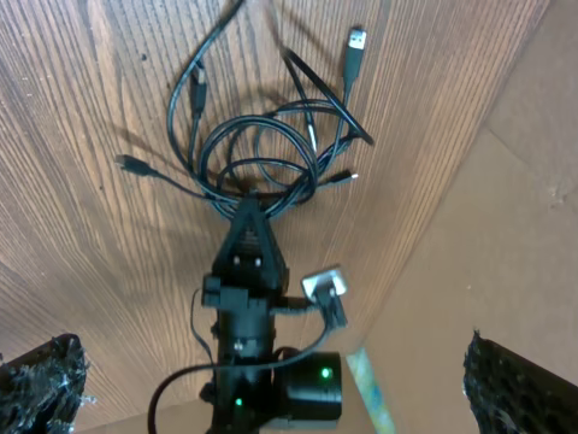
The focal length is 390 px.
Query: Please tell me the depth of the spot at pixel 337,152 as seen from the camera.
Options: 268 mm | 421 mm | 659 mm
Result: 421 mm
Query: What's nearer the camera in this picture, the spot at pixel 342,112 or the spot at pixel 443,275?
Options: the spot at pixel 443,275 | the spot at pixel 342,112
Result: the spot at pixel 342,112
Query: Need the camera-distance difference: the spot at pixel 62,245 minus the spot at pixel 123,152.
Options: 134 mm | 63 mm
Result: 63 mm
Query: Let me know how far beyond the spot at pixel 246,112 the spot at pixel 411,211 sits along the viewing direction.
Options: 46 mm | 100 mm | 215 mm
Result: 215 mm
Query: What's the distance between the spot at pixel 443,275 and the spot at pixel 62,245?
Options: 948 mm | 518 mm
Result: 518 mm
